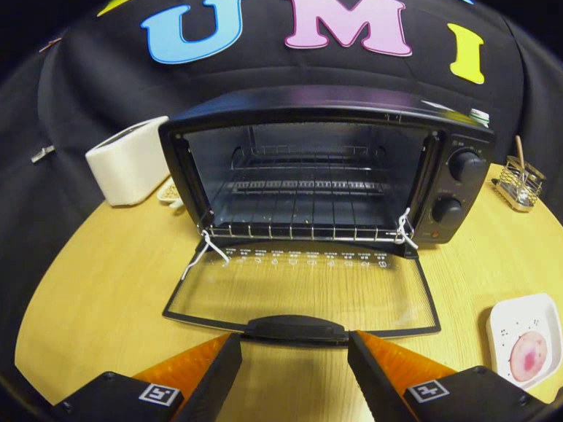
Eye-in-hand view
Distance of the wooden table located at (101, 288) from the lens? Roughly is fine.
=> around 26 cm
Please estimate how far the point at (371, 207) lies from the wooden table located at (101, 288). Roughly is fine.
=> around 41 cm
How far is the white toaster located at (130, 161) from where the picture was taken? Roughly is fine.
=> around 39 cm
Let me know the depth of the point at (345, 123). Roughly is fine.
=> around 18 cm
Where along the depth axis is the point at (403, 393), counting from the camera? Roughly is fine.
=> around 6 cm
